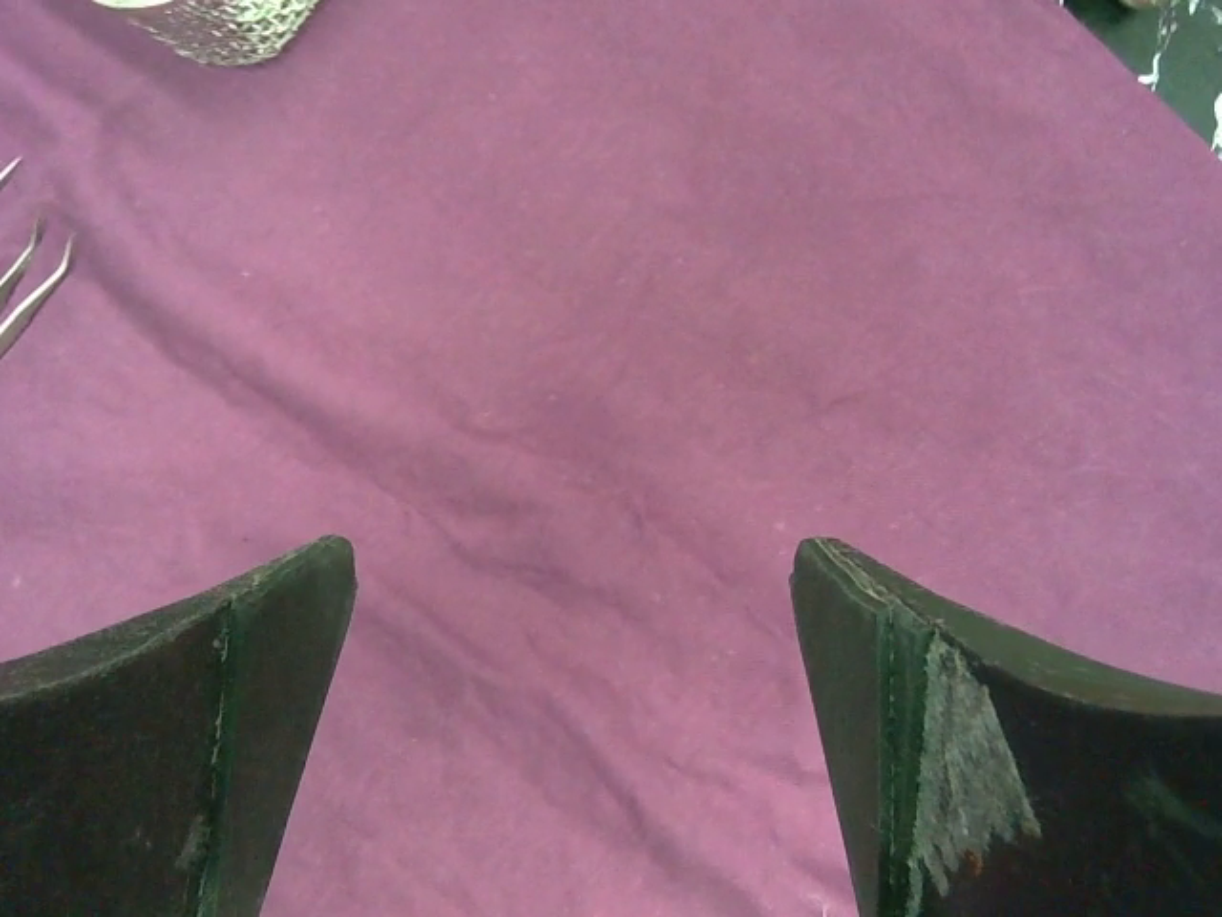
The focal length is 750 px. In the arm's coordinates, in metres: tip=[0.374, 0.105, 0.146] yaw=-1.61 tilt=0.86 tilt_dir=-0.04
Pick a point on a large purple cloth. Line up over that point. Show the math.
Large purple cloth: at (583, 304)
Where the gripper would land: (579, 505)
Error right in the picture ≈ 0.001 m
Error up in the picture ≈ 0.073 m
Picture right, in the arm's axes = (cos(yaw), sin(yaw)) = (cos(-1.61), sin(-1.61)) = (-0.039, -0.999)
Picture up, in the arm's axes = (-sin(yaw), cos(yaw)) = (0.999, -0.039)
Move = error right * picture right + error up * picture up = 0.001 * (-0.039, -0.999) + 0.073 * (0.999, -0.039) = (0.073, -0.004) m
Goal = tip + move = (0.374, 0.105) + (0.073, -0.004) = (0.447, 0.101) m
Distance to move = sqrt(0.073^2 + (-0.004)^2) = 0.073 m
Lined up before moving (within 0.02 m)? 0.073 >= 0.02, so no
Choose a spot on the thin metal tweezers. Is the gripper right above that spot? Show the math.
Thin metal tweezers: at (27, 306)
Where the gripper would land: (579, 505)
Error right in the picture ≈ -0.195 m
Error up in the picture ≈ 0.070 m
Picture right, in the arm's axes = (cos(yaw), sin(yaw)) = (cos(-1.61), sin(-1.61)) = (-0.039, -0.999)
Picture up, in the arm's axes = (-sin(yaw), cos(yaw)) = (0.999, -0.039)
Move = error right * picture right + error up * picture up = -0.195 * (-0.039, -0.999) + 0.070 * (0.999, -0.039) = (0.078, 0.192) m
Goal = tip + move = (0.374, 0.105) + (0.078, 0.192) = (0.452, 0.297) m
Distance to move = sqrt(0.078^2 + 0.192^2) = 0.207 m
Lined up (within 0.02 m)? 0.207 >= 0.02, so no
